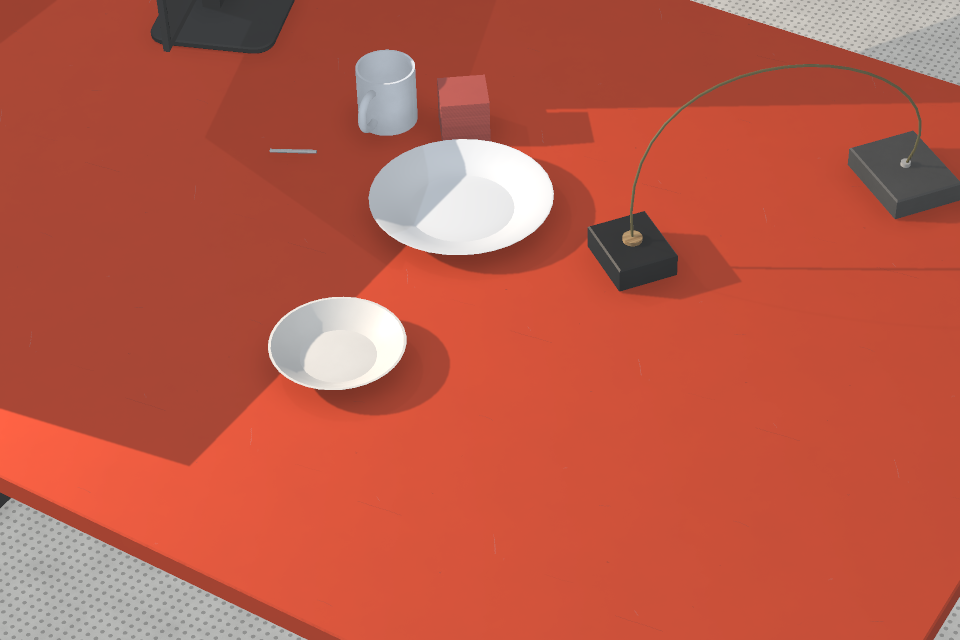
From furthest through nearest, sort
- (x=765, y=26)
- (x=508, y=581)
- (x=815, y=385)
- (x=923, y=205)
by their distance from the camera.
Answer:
1. (x=765, y=26)
2. (x=923, y=205)
3. (x=815, y=385)
4. (x=508, y=581)

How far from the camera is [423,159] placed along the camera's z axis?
9.354ft

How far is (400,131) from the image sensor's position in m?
2.916

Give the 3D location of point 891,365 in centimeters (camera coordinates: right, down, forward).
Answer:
(45.9, 5.1, 258.0)

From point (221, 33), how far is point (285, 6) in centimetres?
10.1

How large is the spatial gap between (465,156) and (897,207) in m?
0.529

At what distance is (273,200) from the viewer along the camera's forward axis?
2.824 m

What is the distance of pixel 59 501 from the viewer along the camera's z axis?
2452 mm

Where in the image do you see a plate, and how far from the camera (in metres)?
(461, 197), 2.813 metres

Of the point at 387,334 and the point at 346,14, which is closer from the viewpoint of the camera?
the point at 387,334

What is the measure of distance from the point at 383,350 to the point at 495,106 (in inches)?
19.04

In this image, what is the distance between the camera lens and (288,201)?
9.257 ft

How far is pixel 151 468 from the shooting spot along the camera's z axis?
8.155 ft

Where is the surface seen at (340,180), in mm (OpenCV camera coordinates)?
(-172, -172, 2850)

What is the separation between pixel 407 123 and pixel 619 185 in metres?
0.288

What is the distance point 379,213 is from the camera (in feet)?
9.082

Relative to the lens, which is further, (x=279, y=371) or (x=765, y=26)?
(x=765, y=26)

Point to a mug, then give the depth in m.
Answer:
[386, 92], 2.871 m

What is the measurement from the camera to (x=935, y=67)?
179.85 inches
